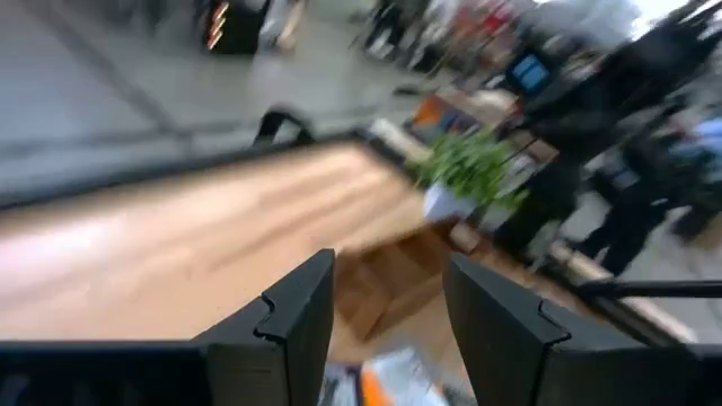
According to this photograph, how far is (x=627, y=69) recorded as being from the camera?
0.323 metres

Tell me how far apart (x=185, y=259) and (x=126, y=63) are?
2.782 m

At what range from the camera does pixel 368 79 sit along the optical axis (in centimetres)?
461.8

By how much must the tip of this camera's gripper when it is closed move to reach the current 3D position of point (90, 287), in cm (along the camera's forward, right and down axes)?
(18.1, -23.0, 4.6)

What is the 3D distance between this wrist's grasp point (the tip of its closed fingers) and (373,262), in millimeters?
296

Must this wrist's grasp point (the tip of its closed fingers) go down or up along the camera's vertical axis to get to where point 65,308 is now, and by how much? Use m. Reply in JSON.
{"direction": "down", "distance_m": 0.058}

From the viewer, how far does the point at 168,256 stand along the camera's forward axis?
345 millimetres

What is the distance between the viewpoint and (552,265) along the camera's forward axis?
0.626m

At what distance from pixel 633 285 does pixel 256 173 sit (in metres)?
0.618

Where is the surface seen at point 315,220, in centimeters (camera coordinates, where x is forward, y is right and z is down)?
(48.7, -6.4, 1.9)

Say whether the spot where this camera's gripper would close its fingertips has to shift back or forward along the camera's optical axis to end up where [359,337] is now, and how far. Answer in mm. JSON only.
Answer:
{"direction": "forward", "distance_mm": 252}

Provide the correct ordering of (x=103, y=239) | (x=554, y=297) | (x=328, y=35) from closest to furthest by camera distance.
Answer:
(x=103, y=239)
(x=554, y=297)
(x=328, y=35)

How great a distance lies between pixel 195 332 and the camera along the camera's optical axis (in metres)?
0.299

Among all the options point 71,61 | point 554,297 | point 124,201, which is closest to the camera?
point 124,201

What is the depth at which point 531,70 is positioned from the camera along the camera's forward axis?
38.3 centimetres

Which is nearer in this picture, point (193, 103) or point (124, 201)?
point (124, 201)

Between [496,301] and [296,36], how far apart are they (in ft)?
15.593

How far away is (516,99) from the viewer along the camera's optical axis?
40.3cm

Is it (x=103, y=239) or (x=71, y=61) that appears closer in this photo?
(x=103, y=239)

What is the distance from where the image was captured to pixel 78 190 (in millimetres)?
352

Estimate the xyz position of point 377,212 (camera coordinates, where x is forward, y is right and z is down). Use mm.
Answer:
(568, 21, 10)

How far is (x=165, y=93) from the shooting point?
7.839 feet

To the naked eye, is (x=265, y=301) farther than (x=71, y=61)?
No

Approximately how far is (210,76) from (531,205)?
2914 mm

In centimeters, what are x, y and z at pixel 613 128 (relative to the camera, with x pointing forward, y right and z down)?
(33.1, 22.8, -7.2)

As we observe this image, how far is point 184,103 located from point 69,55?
0.715m

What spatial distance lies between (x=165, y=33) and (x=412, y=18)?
2.781 metres
